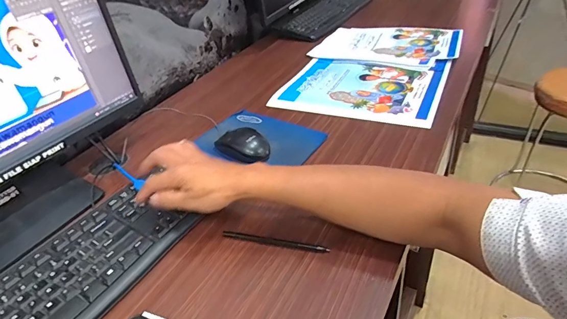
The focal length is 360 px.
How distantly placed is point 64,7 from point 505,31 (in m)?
2.344

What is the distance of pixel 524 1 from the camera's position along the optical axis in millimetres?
1972

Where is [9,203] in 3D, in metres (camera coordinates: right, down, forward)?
(-0.414, 0.066, 0.546)

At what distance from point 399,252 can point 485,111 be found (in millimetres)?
1902

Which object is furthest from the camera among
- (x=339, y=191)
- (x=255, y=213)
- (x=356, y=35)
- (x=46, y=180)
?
(x=356, y=35)

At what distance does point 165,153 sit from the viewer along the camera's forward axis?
1.574ft

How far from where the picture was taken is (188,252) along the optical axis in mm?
460

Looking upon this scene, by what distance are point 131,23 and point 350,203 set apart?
61.8 centimetres

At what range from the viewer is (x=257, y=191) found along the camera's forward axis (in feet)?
1.404

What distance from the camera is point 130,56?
77.2cm

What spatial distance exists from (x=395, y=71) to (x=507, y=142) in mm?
1498

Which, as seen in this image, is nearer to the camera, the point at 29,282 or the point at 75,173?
the point at 29,282

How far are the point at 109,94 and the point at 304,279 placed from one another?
44.3 cm

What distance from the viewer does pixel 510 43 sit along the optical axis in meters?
2.263

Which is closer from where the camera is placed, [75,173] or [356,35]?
[75,173]

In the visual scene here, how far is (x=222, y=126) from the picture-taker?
2.296 ft

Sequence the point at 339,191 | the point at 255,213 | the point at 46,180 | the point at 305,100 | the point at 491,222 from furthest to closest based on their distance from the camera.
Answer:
the point at 305,100 > the point at 46,180 > the point at 255,213 > the point at 339,191 > the point at 491,222

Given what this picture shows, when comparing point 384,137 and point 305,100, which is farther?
point 305,100

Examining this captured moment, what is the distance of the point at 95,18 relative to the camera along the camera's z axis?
556 mm

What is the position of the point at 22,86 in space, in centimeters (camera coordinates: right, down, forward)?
(-36.0, -10.1, 49.7)

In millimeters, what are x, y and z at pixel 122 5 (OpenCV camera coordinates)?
(-323, -307, 723)

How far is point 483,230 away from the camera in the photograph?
321 millimetres

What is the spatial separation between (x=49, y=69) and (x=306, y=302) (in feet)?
1.573
